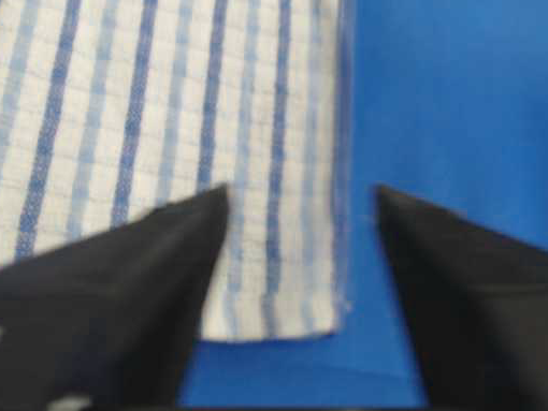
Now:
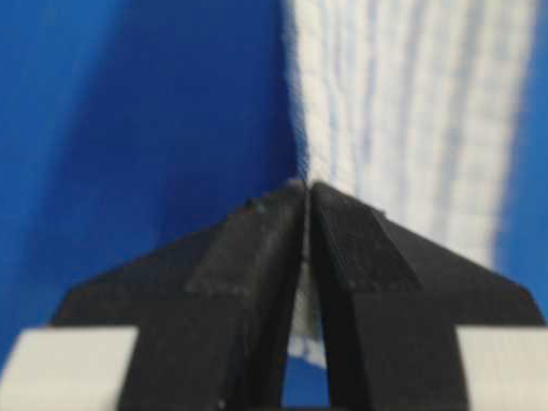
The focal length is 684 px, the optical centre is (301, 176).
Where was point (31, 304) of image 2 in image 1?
out of view
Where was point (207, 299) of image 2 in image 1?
on the gripper
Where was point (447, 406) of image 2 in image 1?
on the gripper
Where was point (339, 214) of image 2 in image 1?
on the gripper
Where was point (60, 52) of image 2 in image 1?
out of view
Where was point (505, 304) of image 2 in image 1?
on the gripper
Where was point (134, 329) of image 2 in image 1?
on the gripper
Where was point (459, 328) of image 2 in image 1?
on the gripper
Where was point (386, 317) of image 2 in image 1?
on the gripper
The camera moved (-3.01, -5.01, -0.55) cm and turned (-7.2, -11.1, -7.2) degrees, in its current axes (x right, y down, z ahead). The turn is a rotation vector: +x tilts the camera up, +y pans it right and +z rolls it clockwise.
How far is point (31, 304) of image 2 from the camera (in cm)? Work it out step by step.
In image 1: out of view, so can't triangulate
Depth ≈ 22.0 cm
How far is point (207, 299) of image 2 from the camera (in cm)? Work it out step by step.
In image 1: it moves with the camera, so can't triangulate
Depth ≈ 9.2 cm
